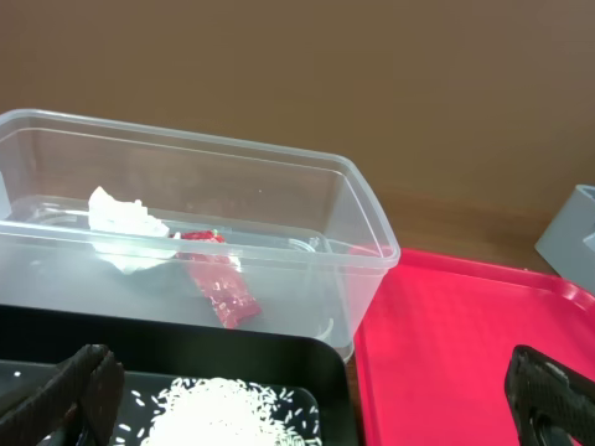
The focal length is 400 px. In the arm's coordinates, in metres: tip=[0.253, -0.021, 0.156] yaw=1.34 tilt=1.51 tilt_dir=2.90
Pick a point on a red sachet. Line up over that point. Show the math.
Red sachet: pixel (212, 270)
Going straight down, the gripper lands: below the image
Offset right in the image ~ -0.047 m
Offset up in the image ~ 0.139 m
Image right, in the arm's axes = (cos(yaw), sin(yaw)) = (cos(1.34), sin(1.34)) = (0.229, 0.973)
Image up, in the arm's axes = (-sin(yaw), cos(yaw)) = (-0.973, 0.229)
Move = offset right * image right + offset up * image up = -0.047 * (0.229, 0.973) + 0.139 * (-0.973, 0.229) = (-0.146, -0.014) m
New position = tip + move = (0.253, -0.021) + (-0.146, -0.014) = (0.107, -0.035) m
Distance to move = sqrt((-0.146)**2 + (-0.014)**2) = 0.147 m
Lined up before the move (within 0.02 m)? 0.147 >= 0.02, so no
